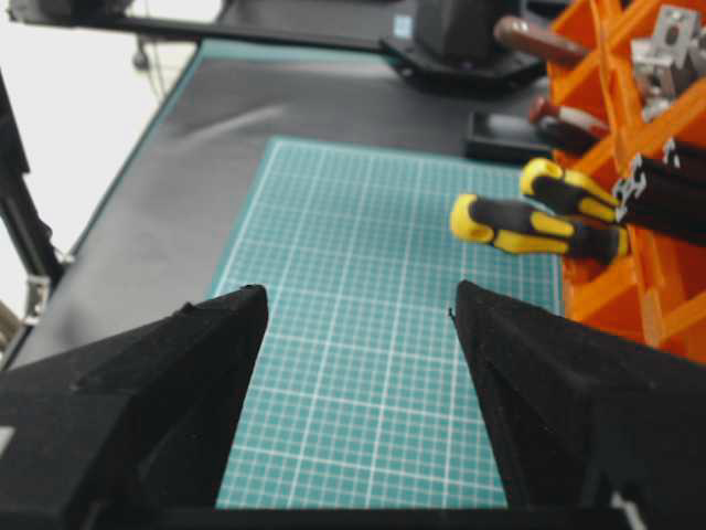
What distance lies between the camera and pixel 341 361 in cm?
52.0

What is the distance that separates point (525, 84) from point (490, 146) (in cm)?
14.8

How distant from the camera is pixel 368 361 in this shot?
52.1 centimetres

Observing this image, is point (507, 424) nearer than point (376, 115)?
Yes

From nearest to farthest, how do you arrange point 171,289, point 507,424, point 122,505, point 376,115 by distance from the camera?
point 122,505 < point 507,424 < point 171,289 < point 376,115

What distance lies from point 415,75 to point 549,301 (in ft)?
1.116

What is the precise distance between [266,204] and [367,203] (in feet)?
0.297

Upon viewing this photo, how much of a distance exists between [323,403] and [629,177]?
284 millimetres

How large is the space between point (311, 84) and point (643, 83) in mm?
483

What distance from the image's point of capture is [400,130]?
2.370ft

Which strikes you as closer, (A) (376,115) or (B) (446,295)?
(B) (446,295)

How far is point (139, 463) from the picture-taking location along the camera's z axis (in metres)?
0.087

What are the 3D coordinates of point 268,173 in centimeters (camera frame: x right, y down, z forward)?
(-7.5, -9.5, 66.7)

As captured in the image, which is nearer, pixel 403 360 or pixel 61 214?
pixel 403 360

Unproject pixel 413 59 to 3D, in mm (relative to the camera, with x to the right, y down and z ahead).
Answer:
(71, -238, 786)

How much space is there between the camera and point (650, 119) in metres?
0.329

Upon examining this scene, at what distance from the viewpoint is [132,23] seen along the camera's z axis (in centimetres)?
82.4

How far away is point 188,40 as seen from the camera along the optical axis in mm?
828

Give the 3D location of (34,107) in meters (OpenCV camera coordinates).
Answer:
(-0.314, -0.168, 0.717)

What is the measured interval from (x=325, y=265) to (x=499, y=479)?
222 mm

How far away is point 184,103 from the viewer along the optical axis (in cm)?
74.1

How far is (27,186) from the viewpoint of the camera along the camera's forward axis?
0.506 m

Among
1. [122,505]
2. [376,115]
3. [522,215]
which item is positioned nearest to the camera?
[122,505]
